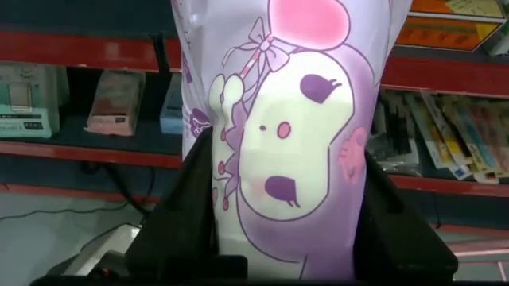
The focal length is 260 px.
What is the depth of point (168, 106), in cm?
70.8
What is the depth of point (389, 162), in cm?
66.6
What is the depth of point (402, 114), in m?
0.708
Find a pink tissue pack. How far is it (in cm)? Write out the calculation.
Pixel: (115, 107)
Endpoints: (94, 98), (138, 107)
Size in the image = sqrt((138 - 94)**2 + (107 - 98)**2) = 45 px
Physical size ~ 12.3 cm
Depth = focal length * physical size / size in the image = 260 * 12.3 / 45 = 71.1 cm
